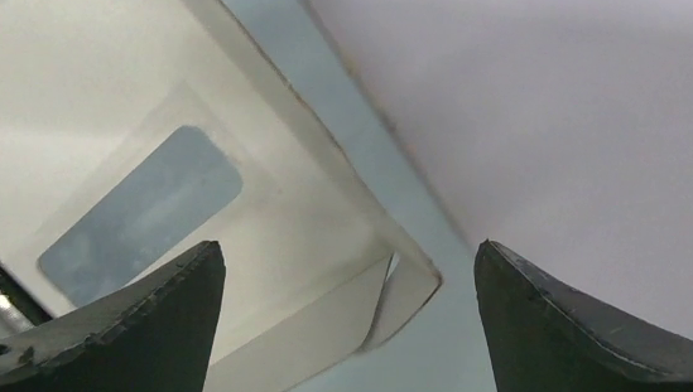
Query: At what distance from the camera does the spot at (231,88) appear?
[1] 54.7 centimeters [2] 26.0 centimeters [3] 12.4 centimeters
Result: 2
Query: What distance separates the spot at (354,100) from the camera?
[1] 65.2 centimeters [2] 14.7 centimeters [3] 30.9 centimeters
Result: 1
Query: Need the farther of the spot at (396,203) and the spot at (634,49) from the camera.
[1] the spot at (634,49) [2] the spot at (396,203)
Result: 2
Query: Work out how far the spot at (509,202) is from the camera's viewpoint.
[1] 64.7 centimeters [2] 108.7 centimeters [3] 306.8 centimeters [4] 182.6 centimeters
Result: 1
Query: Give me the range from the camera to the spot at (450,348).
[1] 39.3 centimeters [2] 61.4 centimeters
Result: 2
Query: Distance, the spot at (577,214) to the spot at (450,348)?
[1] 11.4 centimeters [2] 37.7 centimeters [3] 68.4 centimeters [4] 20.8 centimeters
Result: 4
